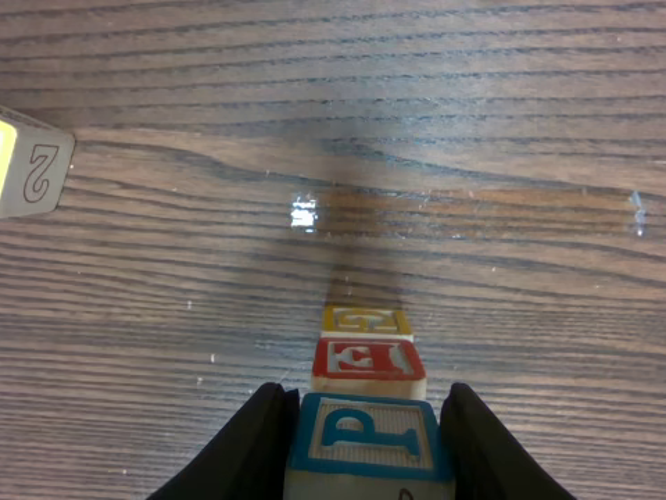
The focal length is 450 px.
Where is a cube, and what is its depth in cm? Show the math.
Location: (366, 450)
Endpoints: (293, 446), (440, 446)
Span in pixels = 440 - 293 = 147 px
Real span ≈ 2.6 cm
Distance from the camera = focal length · real span / span in pixels = 450 · 2.6 / 147 = 8.0 cm
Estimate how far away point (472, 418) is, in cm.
7.5
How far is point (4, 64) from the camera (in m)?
0.156
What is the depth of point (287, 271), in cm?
17.0
